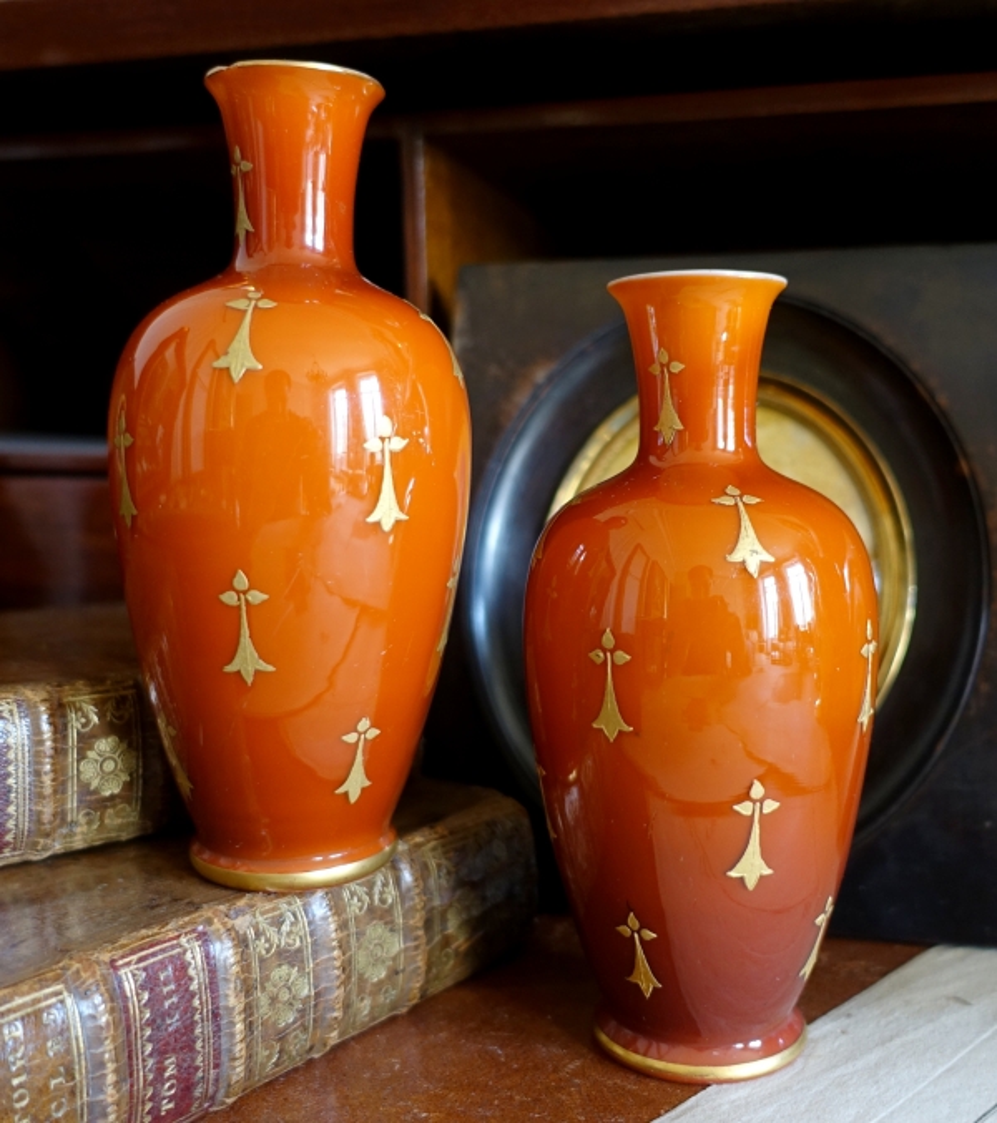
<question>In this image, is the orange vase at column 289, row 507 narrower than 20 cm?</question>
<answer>Yes</answer>
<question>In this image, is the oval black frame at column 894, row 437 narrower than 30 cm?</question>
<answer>Yes</answer>
